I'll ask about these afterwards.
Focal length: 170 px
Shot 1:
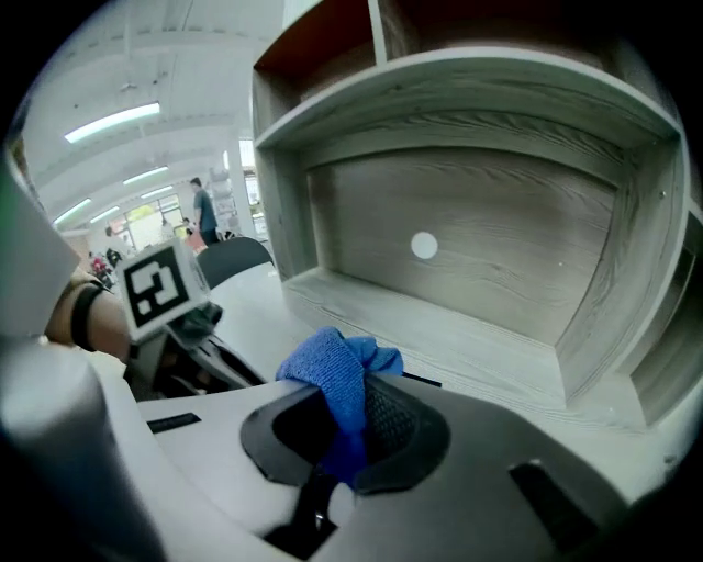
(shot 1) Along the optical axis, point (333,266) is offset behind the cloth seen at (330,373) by 395 millimetres.
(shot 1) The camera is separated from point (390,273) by 363 millimetres.
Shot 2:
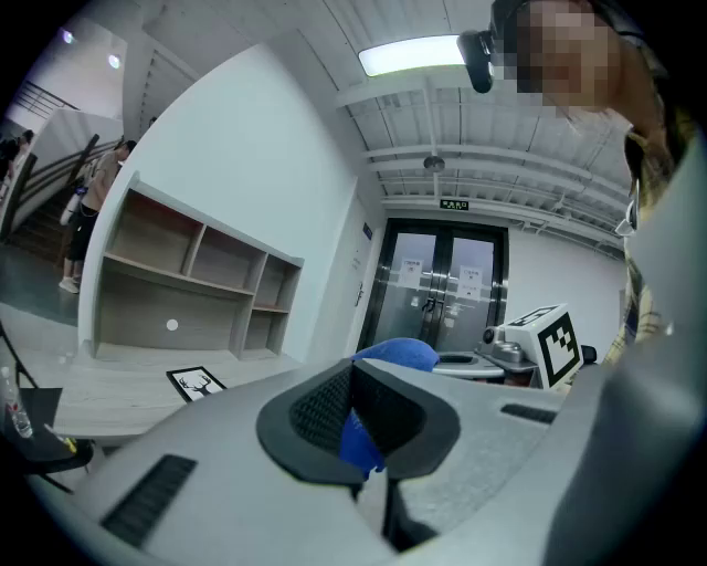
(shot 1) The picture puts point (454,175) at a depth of 204 millimetres.
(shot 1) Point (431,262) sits 294 millimetres from the camera.
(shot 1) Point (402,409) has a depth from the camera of 62 millimetres.
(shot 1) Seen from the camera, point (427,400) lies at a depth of 64 millimetres.
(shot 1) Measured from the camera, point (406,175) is 249 millimetres away.
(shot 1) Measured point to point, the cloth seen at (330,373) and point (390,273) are 308 millimetres apart.
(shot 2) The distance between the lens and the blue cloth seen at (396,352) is 135 millimetres.
